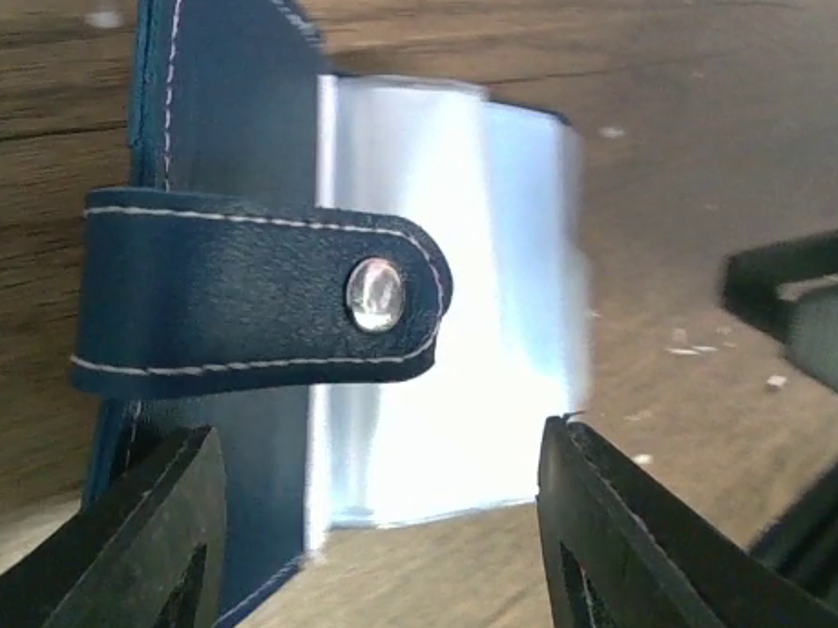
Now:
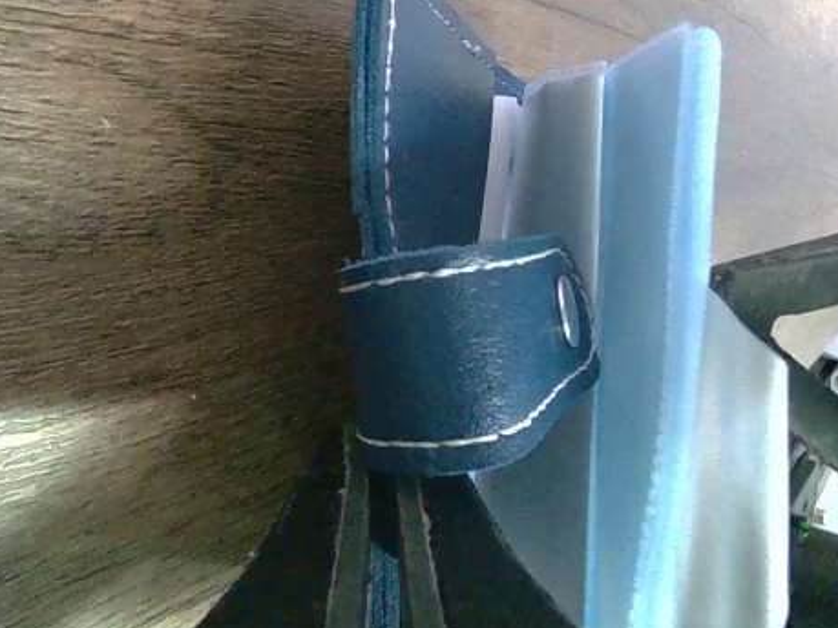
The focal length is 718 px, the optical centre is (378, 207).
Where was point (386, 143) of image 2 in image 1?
moved
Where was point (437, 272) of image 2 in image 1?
moved
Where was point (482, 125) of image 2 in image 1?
moved
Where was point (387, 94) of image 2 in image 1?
moved
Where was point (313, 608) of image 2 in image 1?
on the gripper
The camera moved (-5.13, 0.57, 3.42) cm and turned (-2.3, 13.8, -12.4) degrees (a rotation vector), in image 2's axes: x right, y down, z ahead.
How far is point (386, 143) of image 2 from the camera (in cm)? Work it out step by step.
In image 1: it moved, so can't triangulate
Estimated depth: about 8.2 cm
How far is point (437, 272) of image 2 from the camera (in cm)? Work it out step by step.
In image 1: it moved, so can't triangulate
Estimated depth: about 7.1 cm
